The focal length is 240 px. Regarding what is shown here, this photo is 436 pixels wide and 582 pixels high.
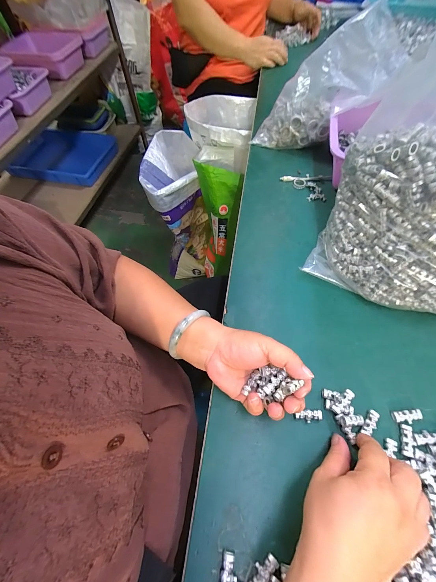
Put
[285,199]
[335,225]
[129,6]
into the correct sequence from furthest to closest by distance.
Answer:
[129,6], [285,199], [335,225]

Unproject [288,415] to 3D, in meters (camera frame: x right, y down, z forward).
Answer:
(0.082, 0.144, 0.274)

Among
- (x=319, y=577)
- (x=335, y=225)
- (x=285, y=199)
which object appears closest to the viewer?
(x=319, y=577)

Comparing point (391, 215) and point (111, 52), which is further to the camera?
point (111, 52)

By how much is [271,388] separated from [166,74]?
1921 millimetres

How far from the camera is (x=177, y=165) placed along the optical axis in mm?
973

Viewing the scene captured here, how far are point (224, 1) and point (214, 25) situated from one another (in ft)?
1.081

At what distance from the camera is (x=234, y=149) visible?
717 millimetres

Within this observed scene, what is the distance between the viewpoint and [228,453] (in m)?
0.256

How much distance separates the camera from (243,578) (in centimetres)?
21.0

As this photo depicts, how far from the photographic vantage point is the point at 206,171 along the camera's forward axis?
63.9cm

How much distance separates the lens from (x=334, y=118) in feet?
1.405

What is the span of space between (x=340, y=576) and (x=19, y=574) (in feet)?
0.646

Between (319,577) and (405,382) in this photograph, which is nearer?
(319,577)

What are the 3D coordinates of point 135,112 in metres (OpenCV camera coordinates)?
(-0.512, -1.106, 1.470)

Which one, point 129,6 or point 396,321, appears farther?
point 129,6

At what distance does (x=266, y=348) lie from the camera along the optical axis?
23.7 cm

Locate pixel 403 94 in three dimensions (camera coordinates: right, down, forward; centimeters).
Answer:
(29.0, -30.7, 37.1)

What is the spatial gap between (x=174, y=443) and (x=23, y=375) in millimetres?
185

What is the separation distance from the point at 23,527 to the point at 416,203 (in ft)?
1.319

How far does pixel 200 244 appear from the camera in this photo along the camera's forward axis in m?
0.990

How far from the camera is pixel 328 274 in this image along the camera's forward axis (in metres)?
0.363

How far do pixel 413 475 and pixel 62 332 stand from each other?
312mm
